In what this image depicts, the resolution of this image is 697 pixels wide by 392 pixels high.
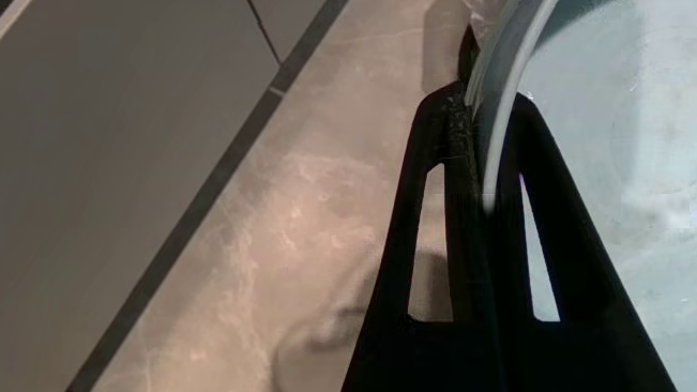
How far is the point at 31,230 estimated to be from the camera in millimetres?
445

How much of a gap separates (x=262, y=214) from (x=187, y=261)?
0.291ft

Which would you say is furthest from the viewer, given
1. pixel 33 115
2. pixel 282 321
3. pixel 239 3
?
pixel 282 321

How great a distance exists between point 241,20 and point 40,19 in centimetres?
20.6

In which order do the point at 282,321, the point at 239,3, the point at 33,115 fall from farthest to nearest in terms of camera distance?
the point at 282,321, the point at 239,3, the point at 33,115

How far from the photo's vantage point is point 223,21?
517mm

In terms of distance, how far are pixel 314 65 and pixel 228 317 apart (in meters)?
0.284

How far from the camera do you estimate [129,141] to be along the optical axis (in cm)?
49.1

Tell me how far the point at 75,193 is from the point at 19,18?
15.3cm

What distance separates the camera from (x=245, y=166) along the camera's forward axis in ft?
2.479

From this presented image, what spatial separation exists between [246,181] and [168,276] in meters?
0.124

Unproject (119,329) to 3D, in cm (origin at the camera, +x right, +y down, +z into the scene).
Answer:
(-22.7, 13.2, 73.0)

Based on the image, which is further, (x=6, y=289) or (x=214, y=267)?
(x=214, y=267)

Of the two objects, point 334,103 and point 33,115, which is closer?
point 33,115

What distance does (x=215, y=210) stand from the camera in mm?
747

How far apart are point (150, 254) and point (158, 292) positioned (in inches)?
4.90

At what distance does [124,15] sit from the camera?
409 mm

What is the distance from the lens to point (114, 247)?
55.6 centimetres

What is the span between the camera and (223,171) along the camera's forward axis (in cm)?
75.6

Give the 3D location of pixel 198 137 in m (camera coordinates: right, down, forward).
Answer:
(-0.122, -0.048, 0.582)

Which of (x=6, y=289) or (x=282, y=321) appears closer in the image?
(x=6, y=289)

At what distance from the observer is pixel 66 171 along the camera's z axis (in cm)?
44.5

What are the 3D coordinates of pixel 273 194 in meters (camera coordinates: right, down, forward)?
(-0.078, -0.002, 0.747)
